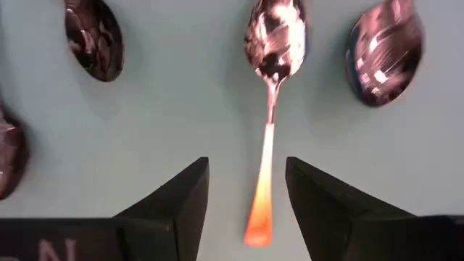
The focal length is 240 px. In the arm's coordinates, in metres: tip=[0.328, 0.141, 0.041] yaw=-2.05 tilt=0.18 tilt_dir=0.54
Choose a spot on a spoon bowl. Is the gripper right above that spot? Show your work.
Spoon bowl: pixel (94, 35)
Going straight down, the gripper lands at: (258, 139)
Offset right in the picture ~ -0.086 m
Offset up in the picture ~ 0.062 m
Picture right, in the arm's axes = (cos(yaw), sin(yaw)) = (cos(-2.05), sin(-2.05)) = (-0.461, -0.887)
Picture up, in the arm's axes = (-sin(yaw), cos(yaw)) = (0.887, -0.461)
Move = offset right * picture right + offset up * picture up = -0.086 * (-0.461, -0.887) + 0.062 * (0.887, -0.461) = (0.095, 0.048) m
Goal = tip + move = (0.328, 0.141) + (0.095, 0.048) = (0.423, 0.189) m
Length of the move = sqrt(0.095**2 + 0.048**2) = 0.106 m
Lined up (within 0.02 m)? 0.106 >= 0.02, so no
